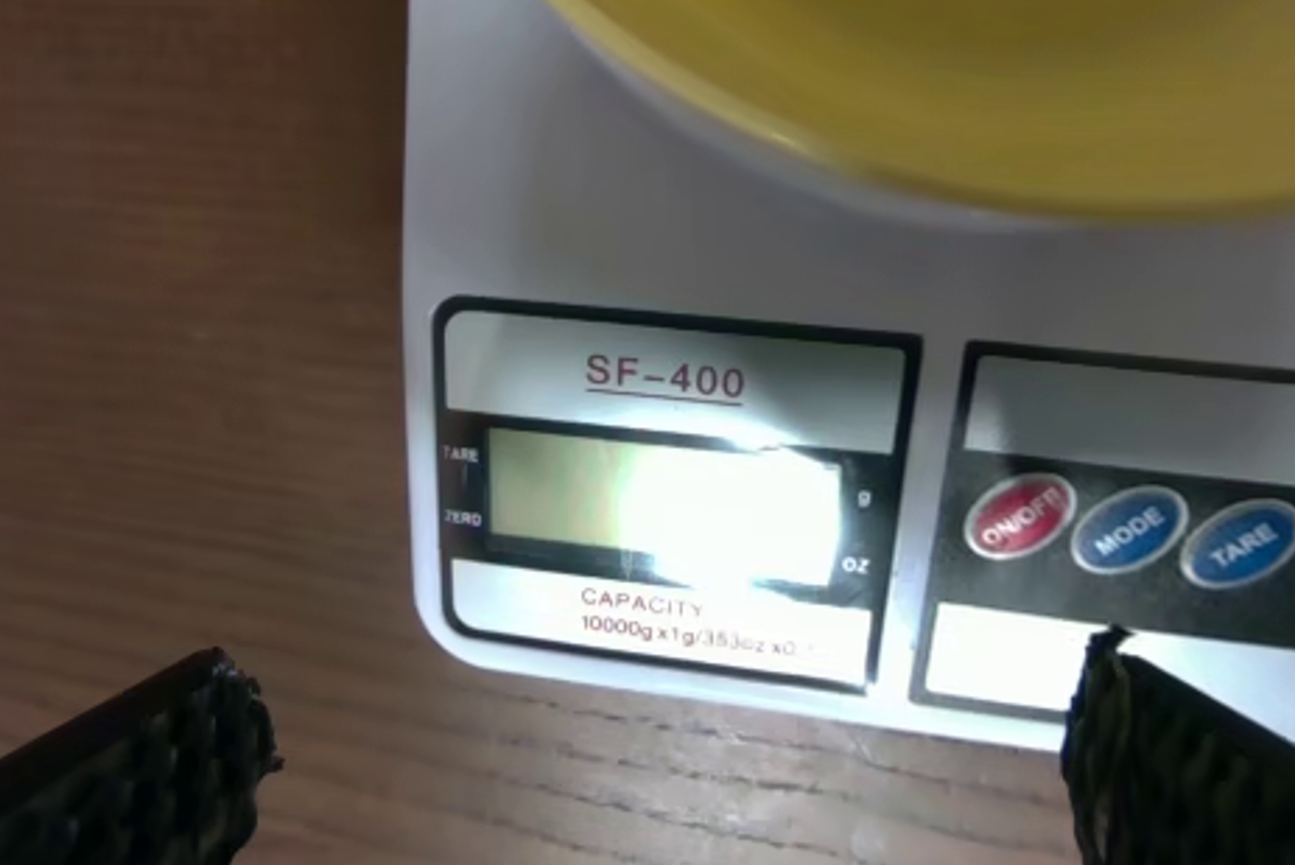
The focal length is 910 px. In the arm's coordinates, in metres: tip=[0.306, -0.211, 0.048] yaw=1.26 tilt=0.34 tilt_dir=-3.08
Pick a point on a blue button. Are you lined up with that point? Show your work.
Blue button: at (1128, 530)
Where the gripper would land: (695, 579)
Error right in the image ≈ 0.059 m
Error up in the image ≈ 0.012 m
Image right, in the arm's axes = (cos(yaw), sin(yaw)) = (cos(1.26), sin(1.26)) = (0.306, 0.952)
Image up, in the arm's axes = (-sin(yaw), cos(yaw)) = (-0.952, 0.306)
Move = error right × image right + error up × image up = 0.059 × (0.306, 0.952) + 0.012 × (-0.952, 0.306) = (0.007, 0.060) m
Target = tip + move = (0.306, -0.211) + (0.007, 0.060) = (0.313, -0.151) m
Length of the move = √(0.007² + 0.060²) = 0.060 m
Lined up (within 0.02 m)? 0.060 ≥ 0.02, so no
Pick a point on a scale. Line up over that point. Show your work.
Scale: at (837, 446)
Where the gripper would land: (695, 579)
Error right in the image ≈ 0.020 m
Error up in the image ≈ 0.022 m
Image right, in the arm's axes = (cos(yaw), sin(yaw)) = (cos(1.26), sin(1.26)) = (0.306, 0.952)
Image up, in the arm's axes = (-sin(yaw), cos(yaw)) = (-0.952, 0.306)
Move = error right × image right + error up × image up = 0.020 × (0.306, 0.952) + 0.022 × (-0.952, 0.306) = (-0.015, 0.026) m
Target = tip + move = (0.306, -0.211) + (-0.015, 0.026) = (0.291, -0.185) m
Length of the move = √((-0.015)² + 0.026²) = 0.030 m
Lined up before the move (within 0.02 m)? 0.030 ≥ 0.02, so no
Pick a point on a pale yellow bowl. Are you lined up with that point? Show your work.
Pale yellow bowl: at (1136, 51)
Where the gripper would land: (695, 579)
Error right in the image ≈ 0.046 m
Error up in the image ≈ 0.068 m
Image right, in the arm's axes = (cos(yaw), sin(yaw)) = (cos(1.26), sin(1.26)) = (0.306, 0.952)
Image up, in the arm's axes = (-sin(yaw), cos(yaw)) = (-0.952, 0.306)
Move = error right × image right + error up × image up = 0.046 × (0.306, 0.952) + 0.068 × (-0.952, 0.306) = (-0.051, 0.065) m
Target = tip + move = (0.306, -0.211) + (-0.051, 0.065) = (0.255, -0.146) m
Length of the move = √((-0.051)² + 0.065²) = 0.083 m
Lined up (within 0.02 m)? 0.083 ≥ 0.02, so no
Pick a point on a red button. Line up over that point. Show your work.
Red button: at (1025, 510)
Where the gripper would land: (695, 579)
Error right in the image ≈ 0.046 m
Error up in the image ≈ 0.014 m
Image right, in the arm's axes = (cos(yaw), sin(yaw)) = (cos(1.26), sin(1.26)) = (0.306, 0.952)
Image up, in the arm's axes = (-sin(yaw), cos(yaw)) = (-0.952, 0.306)
Move = error right × image right + error up × image up = 0.046 × (0.306, 0.952) + 0.014 × (-0.952, 0.306) = (0.001, 0.048) m
Target = tip + move = (0.306, -0.211) + (0.001, 0.048) = (0.307, -0.163) m
Length of the move = √(0.001² + 0.048²) = 0.048 m
Lined up before the move (within 0.02 m)? 0.048 ≥ 0.02, so no
